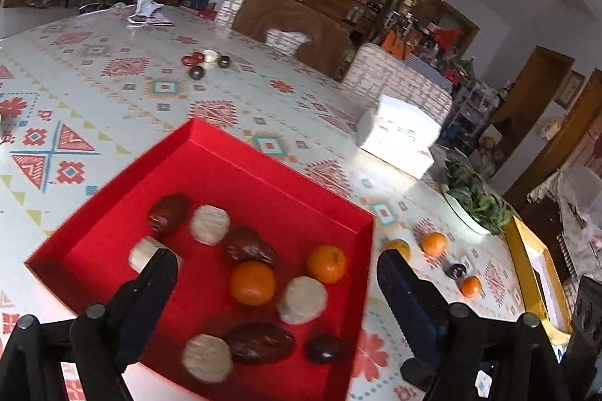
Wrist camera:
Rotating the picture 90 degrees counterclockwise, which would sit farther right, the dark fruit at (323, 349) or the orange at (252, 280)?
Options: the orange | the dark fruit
the dark fruit
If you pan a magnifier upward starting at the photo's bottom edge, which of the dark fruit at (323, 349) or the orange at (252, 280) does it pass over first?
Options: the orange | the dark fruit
the dark fruit
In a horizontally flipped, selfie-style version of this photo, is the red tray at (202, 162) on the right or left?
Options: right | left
right
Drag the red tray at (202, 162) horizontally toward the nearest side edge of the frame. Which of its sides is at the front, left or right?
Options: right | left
left
